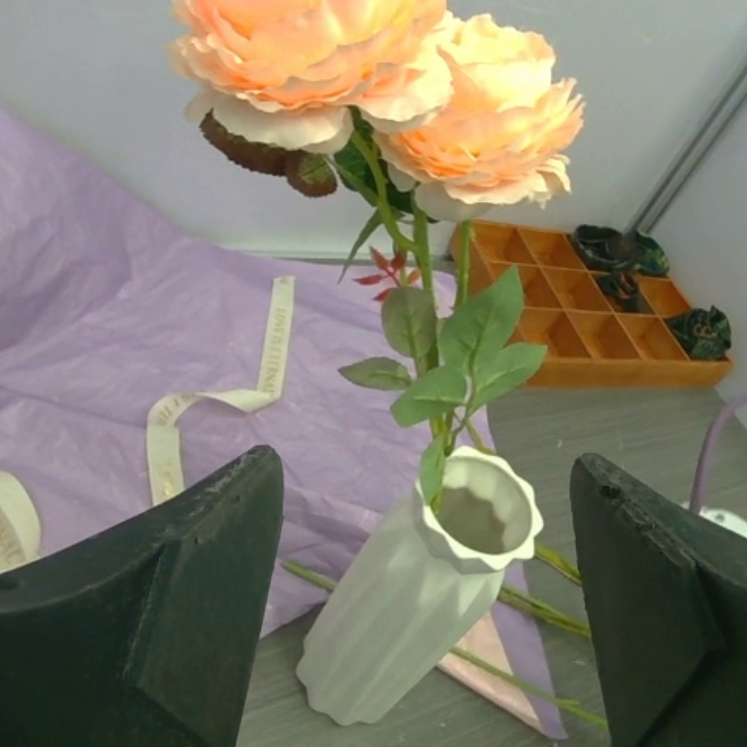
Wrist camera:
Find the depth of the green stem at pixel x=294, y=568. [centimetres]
around 51.3 cm
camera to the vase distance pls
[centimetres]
around 35.1 cm
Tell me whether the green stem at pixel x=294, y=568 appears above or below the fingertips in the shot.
below
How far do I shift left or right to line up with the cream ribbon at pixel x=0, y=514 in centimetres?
left by 29.7 cm
